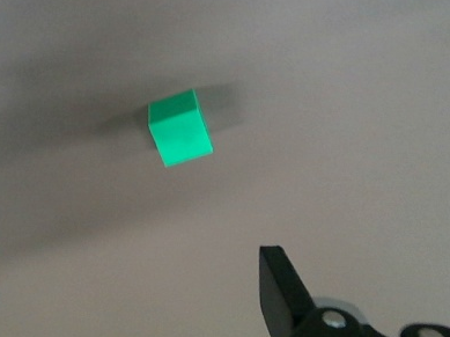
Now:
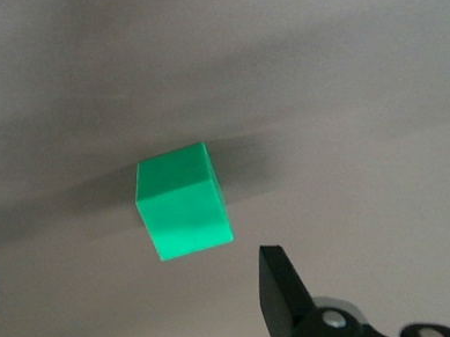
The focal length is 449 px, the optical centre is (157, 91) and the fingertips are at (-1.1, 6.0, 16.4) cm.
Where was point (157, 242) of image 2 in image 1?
[162, 152]
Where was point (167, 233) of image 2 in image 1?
[168, 147]
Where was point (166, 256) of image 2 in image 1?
[168, 163]
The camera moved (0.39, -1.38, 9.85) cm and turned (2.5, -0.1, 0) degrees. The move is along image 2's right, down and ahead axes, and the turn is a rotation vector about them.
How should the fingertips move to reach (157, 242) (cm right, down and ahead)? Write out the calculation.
In image 1: (162, 152)
Lens distortion: small
Corrected for the turn = (162, 152) rotated by (-2.5, 0.1, 0) degrees = (163, 172)
Parallax in y = 172 − 242 = -70 px
Pixels from centre = 172 − 91 = 81 px
Depth = (focal length × move down − pixels from centre × move ahead) ÷ parallax = (449 × (-1.38) − 81 × 9.85) ÷ (-70) = (-619.62 − 797.85) ÷ (-70) = -1417.47 ÷ (-70) = 20.2 cm
Right of the camera = (x − centre x) × depth ÷ focal length = (157 − 157) × 20.2 ÷ 449 = 0.0 cm
Down from the camera = (y − centre y) × depth ÷ focal length = (242 − 91) × 20.2 ÷ 449 = 6.8 cm
From the fingertips = (right, down, depth) − fingertips = (0.0, 6.8, 20.2) − (-1.1, 6.0, 16.4) = (1.1, 0.8, 3.8) cm
Between the fingers? no
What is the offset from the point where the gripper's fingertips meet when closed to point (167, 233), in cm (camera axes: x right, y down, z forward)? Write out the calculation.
In image 1: (168, 147)
Lens distortion: small
Corrected for the turn = (168, 147) rotated by (-2.5, 0.1, 0) degrees = (169, 167)
Parallax in y = 167 − 233 = -66 px
Pixels from centre = 167 − 91 = 76 px
Depth = (focal length × move down − pixels from centre × move ahead) ÷ parallax = (449 × (-1.38) − 76 × 9.85) ÷ (-66) = (-619.62 − 748.6) ÷ (-66) = -1368.22 ÷ (-66) = 20.7 cm
Right of the camera = (x − centre x) × depth ÷ focal length = (167 − 157) × 20.7 ÷ 449 = 0.5 cm
Down from the camera = (y − centre y) × depth ÷ focal length = (233 − 91) × 20.7 ÷ 449 = 6.5 cm
From the fingertips = (right, down, depth) − fingertips = (0.5, 6.5, 20.7) − (-1.1, 6.0, 16.4) = (1.6, 0.5, 4.3) cm
Between the fingers? no
